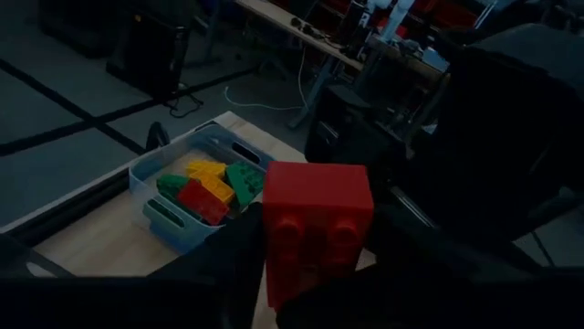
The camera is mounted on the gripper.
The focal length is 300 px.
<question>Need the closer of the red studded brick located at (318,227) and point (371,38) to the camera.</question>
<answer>For the red studded brick located at (318,227) versus point (371,38), closer to the camera is the red studded brick located at (318,227).</answer>
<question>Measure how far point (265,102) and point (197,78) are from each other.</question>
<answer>A string stretched from point (265,102) to point (197,78) would measure 677 millimeters.</answer>
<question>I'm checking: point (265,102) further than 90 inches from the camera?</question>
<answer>Yep.</answer>
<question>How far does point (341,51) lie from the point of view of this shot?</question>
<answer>Seen from the camera, point (341,51) lies at a depth of 2499 millimeters.</answer>
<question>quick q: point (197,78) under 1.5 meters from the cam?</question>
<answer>Nope.</answer>
